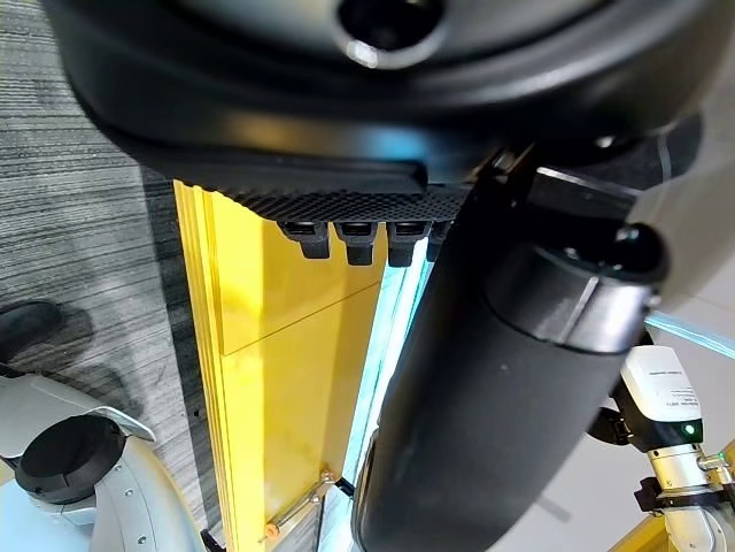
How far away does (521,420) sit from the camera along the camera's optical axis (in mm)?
67

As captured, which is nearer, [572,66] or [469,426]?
[572,66]

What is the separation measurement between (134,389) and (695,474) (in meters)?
0.949

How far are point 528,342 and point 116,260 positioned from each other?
751 millimetres

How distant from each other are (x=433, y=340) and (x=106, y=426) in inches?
18.62

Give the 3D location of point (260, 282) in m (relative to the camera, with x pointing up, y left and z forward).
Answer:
(0.011, 0.186, 0.521)

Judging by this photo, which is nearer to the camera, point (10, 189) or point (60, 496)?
point (60, 496)

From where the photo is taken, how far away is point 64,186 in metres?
0.524

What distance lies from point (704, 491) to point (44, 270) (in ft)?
2.953

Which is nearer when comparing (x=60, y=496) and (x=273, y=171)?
(x=273, y=171)

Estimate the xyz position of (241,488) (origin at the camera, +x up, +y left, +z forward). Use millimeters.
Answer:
(-395, 284, 694)

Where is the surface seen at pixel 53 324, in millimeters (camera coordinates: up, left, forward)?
(-60, 563, 589)

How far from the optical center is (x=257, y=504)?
0.777 m

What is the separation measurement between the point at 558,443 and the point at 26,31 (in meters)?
0.705

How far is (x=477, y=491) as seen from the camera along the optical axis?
75mm

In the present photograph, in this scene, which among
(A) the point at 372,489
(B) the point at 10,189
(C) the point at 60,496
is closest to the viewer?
(A) the point at 372,489

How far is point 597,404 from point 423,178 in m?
0.054

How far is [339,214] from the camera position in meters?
0.083

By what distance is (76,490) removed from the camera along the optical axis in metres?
0.355

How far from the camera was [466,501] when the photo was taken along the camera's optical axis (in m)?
0.077

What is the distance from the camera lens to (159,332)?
0.742 metres

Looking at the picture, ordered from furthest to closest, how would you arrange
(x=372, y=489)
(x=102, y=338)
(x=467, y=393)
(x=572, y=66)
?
(x=102, y=338) > (x=372, y=489) > (x=467, y=393) > (x=572, y=66)

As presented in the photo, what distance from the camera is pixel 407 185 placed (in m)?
0.062
